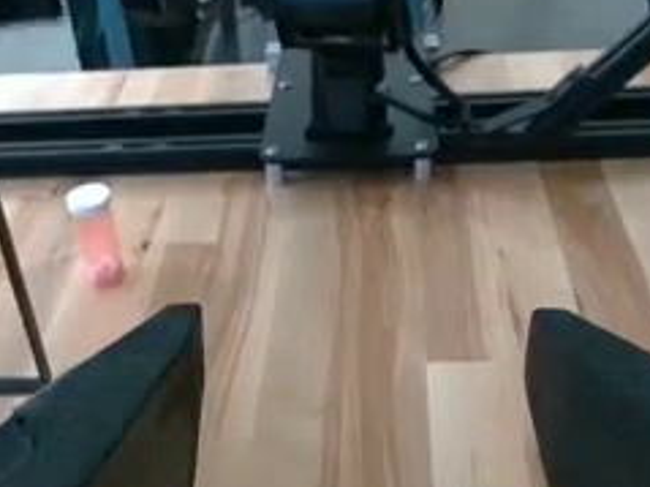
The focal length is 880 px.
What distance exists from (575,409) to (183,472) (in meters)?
0.041

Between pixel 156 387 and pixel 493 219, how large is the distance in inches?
20.34

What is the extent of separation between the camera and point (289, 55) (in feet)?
2.393

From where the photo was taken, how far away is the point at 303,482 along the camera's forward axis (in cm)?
41.9

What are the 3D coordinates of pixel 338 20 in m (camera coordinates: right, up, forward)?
(0.009, 0.149, 0.582)

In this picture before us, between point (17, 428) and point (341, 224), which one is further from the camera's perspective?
point (341, 224)

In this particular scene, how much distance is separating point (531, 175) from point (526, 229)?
68mm

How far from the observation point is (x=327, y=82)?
617 millimetres

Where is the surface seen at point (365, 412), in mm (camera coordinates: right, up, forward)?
(20, -85, 453)

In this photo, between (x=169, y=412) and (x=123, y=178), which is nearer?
(x=169, y=412)

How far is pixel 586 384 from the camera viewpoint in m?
0.091

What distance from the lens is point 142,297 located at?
53.9 cm

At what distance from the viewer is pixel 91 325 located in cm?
52.1

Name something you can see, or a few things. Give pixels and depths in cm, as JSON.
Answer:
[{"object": "pink bottle", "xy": [93, 232], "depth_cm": 53.3}]

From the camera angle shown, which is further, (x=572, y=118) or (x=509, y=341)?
(x=572, y=118)

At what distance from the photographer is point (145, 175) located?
657mm

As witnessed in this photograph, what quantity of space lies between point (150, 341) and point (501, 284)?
0.451 m

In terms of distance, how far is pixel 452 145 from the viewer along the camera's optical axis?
2.068ft
